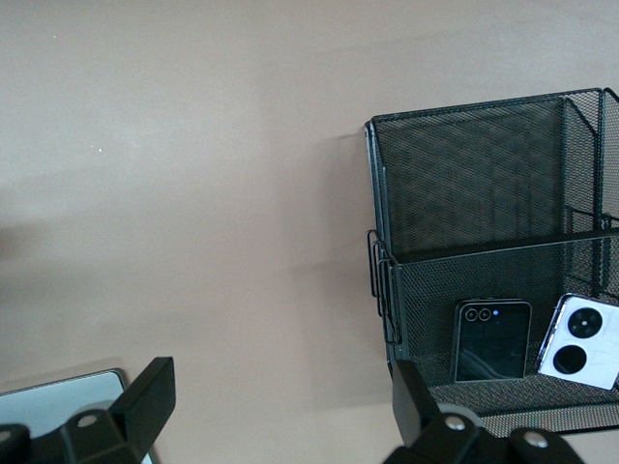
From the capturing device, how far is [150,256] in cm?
49.3

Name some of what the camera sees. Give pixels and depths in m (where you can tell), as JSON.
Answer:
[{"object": "black mesh basket", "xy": [484, 163]}, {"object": "small black phone", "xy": [492, 339], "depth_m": 0.373}]

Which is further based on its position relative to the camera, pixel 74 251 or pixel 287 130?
pixel 74 251

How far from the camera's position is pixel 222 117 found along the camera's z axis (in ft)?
1.500

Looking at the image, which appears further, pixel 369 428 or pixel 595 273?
pixel 369 428

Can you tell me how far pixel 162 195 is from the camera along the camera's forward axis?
1.564 feet

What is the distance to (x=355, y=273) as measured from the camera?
497 mm

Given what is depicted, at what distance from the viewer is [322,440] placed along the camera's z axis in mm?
549

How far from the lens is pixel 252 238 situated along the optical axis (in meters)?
0.488

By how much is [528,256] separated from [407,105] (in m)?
0.250

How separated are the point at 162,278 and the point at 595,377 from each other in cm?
51.1

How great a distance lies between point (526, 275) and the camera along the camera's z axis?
486 millimetres

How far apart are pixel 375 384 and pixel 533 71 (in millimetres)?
454

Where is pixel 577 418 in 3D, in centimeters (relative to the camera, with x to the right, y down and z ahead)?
(27.0, 18.7, 37.6)

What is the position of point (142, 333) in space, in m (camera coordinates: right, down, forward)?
(-0.234, 0.138, 0.515)

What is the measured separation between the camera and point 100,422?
10.6 cm

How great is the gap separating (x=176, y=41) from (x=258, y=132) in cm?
14.2

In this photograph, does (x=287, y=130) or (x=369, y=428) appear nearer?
(x=287, y=130)
